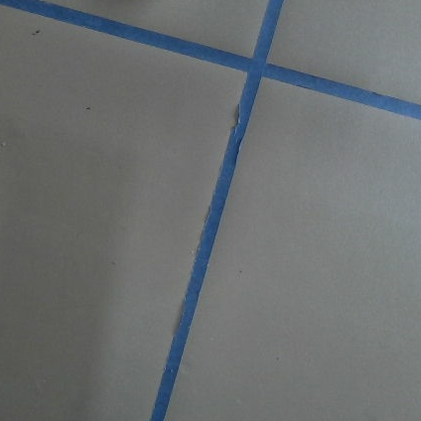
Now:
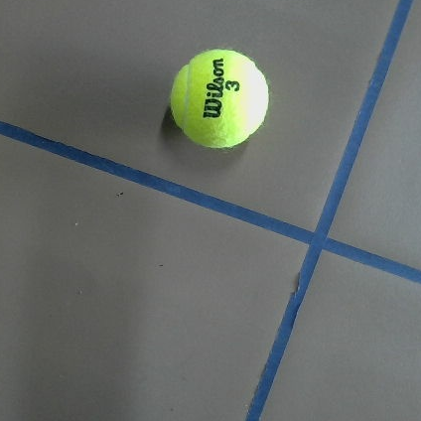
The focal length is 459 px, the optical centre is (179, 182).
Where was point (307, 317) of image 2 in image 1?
[250, 152]
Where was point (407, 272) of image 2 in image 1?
[356, 95]
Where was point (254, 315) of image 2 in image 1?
[194, 154]
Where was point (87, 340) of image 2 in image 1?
[17, 195]
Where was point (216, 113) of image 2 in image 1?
out of view
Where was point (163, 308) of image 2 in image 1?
[95, 154]
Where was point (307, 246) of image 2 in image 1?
[245, 75]
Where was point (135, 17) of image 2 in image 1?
out of view
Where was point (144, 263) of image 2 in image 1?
[70, 107]
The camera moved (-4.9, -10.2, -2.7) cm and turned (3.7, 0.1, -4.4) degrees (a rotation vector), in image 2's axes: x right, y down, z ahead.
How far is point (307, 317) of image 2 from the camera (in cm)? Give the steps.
Match in image 1: (250, 152)
Lens distortion: small
With the camera's turn undone = (250, 152) rotated by (-3.7, -0.1, 4.4) degrees = (250, 187)
Disparity in y = 187 - 317 = -130 px
Pixels from centre = 187 - 182 = 5 px
Depth = (focal length * move down - pixels from centre * move ahead) / disparity = (459 * (-10.2) - 5 * (-2.7)) / (-130) = (-4681.8 - (-13.5)) / (-130) = -4668.3 / (-130) = 35.9 cm
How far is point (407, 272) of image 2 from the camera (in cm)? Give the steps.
Match in image 1: (356, 95)
Lens distortion: small
With the camera's turn undone = (356, 95) rotated by (-3.7, -0.1, 4.4) degrees = (358, 139)
Disparity in y = 139 - 272 = -133 px
Pixels from centre = 139 - 182 = -43 px
Depth = (focal length * move down - pixels from centre * move ahead) / disparity = (459 * (-10.2) - (-43) * (-2.7)) / (-133) = (-4681.8 - 116.1) / (-133) = -4797.9 / (-133) = 36.1 cm
